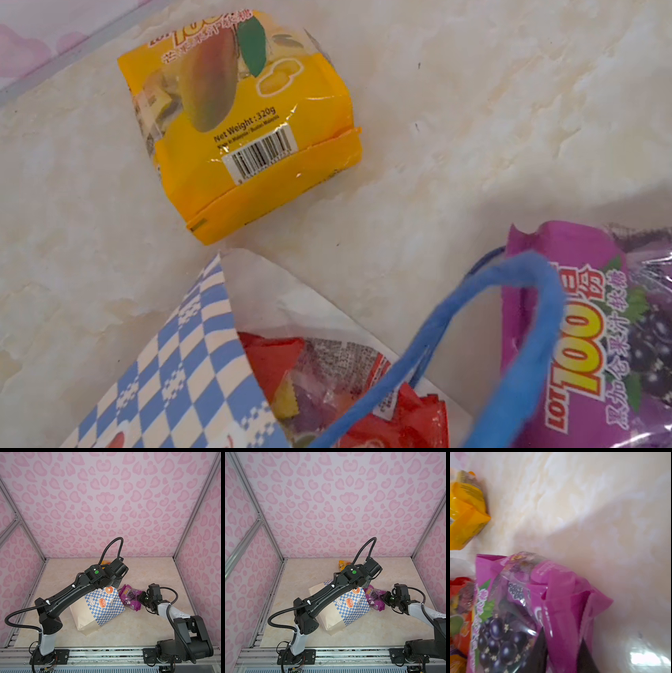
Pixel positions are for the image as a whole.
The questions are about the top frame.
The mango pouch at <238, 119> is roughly 5.1 in across.
